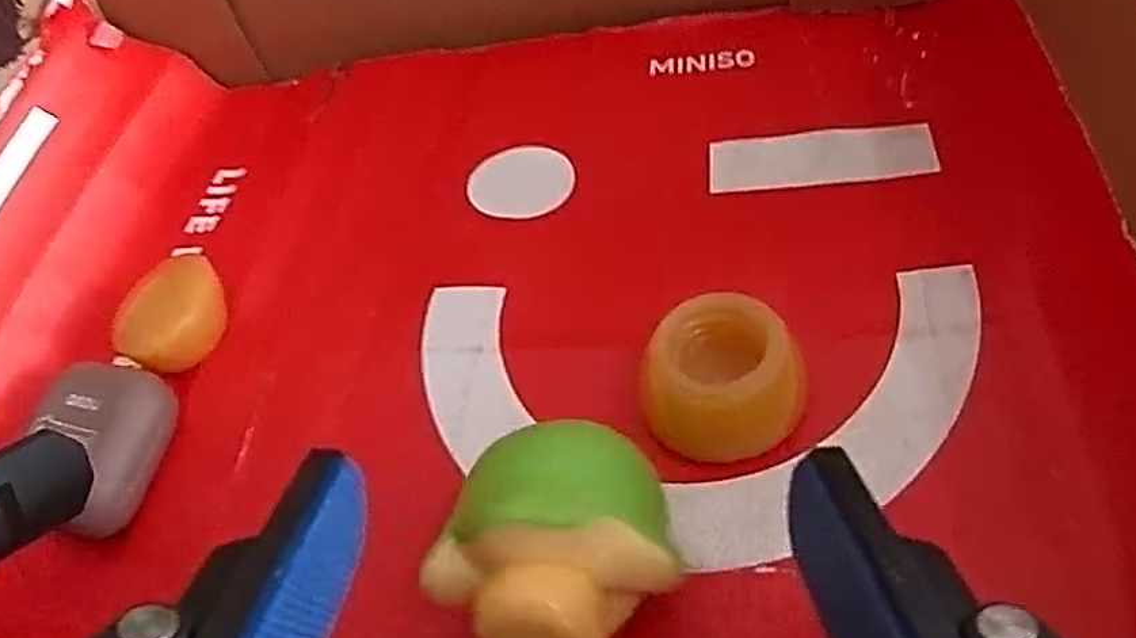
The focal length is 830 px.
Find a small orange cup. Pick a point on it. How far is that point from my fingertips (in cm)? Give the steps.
Where the fingertips would meet: at (580, 480), depth ~ 12.9 cm
Small orange cup: at (724, 375), depth ~ 16.8 cm
Ahead = object depth - fingertip depth = 16.8 - 12.9 = 3.9 cm
Right of the fingertips ~ 3.0 cm
Down from the fingertips ~ -1.1 cm
Distance = sqrt(ahead**2 + right**2 + down**2) = sqrt(3.9**2 + 3.0**2 + (-1.1)**2) = 5.0 cm
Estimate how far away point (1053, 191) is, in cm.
17.8
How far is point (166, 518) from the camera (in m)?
0.187
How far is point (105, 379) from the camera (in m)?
0.201
